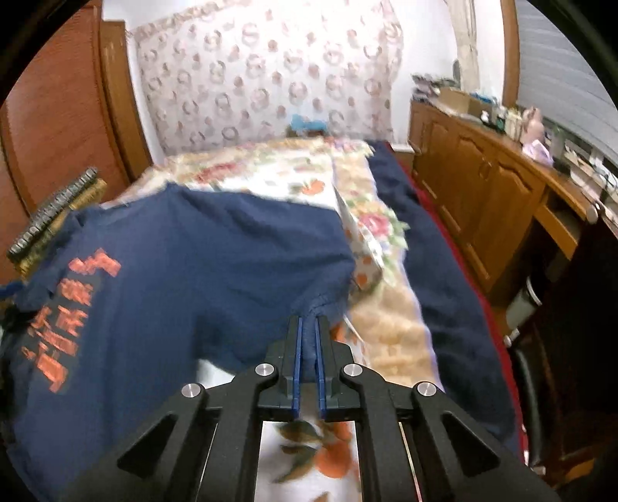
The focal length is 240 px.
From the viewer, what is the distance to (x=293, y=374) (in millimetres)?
76

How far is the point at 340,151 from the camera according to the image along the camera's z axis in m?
1.041

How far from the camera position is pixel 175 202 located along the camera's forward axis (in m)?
0.304

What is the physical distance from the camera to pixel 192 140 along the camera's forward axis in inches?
67.09

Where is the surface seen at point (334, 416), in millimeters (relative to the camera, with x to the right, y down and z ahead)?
(8, 48, 66)

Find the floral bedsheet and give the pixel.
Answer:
(367, 232)

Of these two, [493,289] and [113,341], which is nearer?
[113,341]

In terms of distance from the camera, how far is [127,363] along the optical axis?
0.484 ft

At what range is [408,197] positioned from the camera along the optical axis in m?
0.724

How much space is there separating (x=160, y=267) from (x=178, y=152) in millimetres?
2096

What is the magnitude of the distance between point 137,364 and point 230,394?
14.8 centimetres

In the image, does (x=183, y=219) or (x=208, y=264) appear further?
(x=183, y=219)

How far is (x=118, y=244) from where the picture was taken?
24.6 centimetres

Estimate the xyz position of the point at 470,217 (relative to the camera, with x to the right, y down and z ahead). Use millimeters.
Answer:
(904, -263, 1118)

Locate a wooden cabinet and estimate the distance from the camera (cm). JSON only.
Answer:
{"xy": [487, 201], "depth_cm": 95.4}

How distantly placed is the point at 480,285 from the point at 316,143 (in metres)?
1.141

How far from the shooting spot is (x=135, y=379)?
141 millimetres

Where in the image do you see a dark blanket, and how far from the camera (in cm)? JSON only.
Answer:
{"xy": [437, 278], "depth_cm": 49.2}

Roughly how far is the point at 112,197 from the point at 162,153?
1109 millimetres
